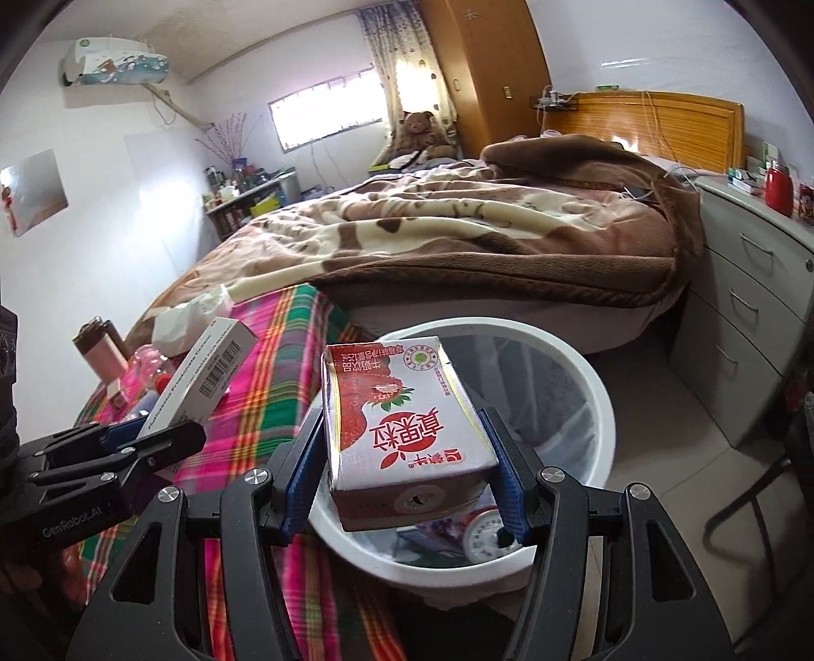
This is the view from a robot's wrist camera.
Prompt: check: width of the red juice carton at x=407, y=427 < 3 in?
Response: yes

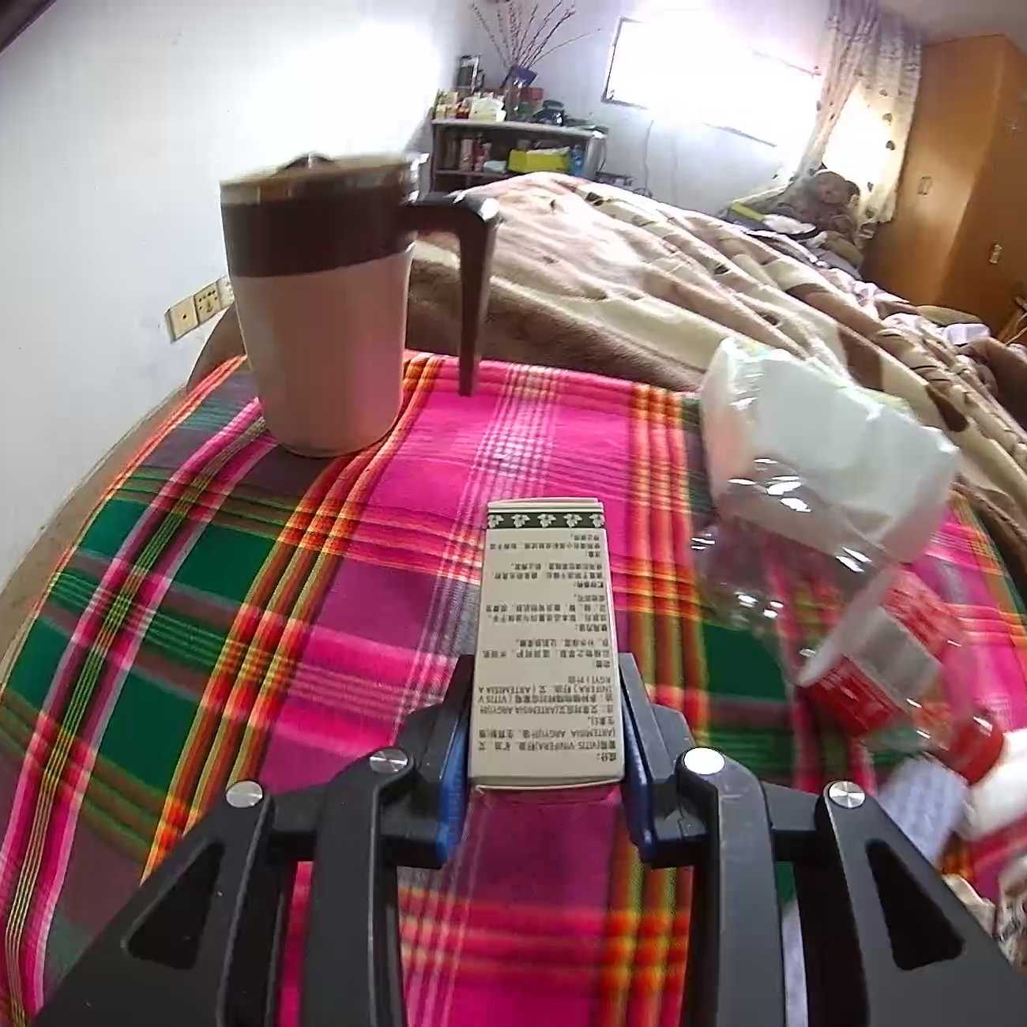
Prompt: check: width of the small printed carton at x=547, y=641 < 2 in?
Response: yes

